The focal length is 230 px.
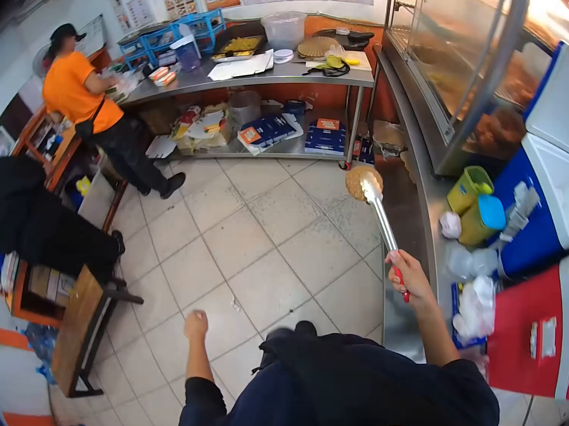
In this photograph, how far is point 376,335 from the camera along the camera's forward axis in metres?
1.137

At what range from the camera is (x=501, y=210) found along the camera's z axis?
43.8 centimetres

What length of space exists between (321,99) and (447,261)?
5.729ft

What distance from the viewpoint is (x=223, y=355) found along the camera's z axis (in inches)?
47.64

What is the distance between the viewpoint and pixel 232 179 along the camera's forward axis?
1888mm

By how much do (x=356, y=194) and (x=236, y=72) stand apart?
1.064 m

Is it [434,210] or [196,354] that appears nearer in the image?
[196,354]

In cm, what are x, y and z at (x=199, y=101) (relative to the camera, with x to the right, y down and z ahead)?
(-80.0, -103.4, 187.8)

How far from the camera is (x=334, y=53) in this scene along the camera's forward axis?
100.7 centimetres

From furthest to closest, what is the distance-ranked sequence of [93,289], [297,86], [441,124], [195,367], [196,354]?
[297,86] → [93,289] → [441,124] → [196,354] → [195,367]

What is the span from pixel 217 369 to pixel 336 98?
2.241 meters

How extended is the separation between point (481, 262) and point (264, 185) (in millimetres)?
1529

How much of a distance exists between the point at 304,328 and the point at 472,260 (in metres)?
1.023

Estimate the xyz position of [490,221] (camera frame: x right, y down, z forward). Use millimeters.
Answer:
(546, 17, 437)

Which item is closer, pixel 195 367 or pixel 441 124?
pixel 195 367

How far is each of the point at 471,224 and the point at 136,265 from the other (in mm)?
2169

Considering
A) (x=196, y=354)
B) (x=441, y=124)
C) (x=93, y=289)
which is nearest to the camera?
(x=196, y=354)

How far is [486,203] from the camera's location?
456mm

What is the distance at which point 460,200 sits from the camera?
56.7 cm

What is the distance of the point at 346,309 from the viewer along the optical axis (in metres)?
1.327

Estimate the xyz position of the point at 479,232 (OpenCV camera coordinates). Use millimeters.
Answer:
(525, 48, 462)

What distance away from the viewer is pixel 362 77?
3.333 ft

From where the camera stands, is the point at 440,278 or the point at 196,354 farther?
the point at 440,278
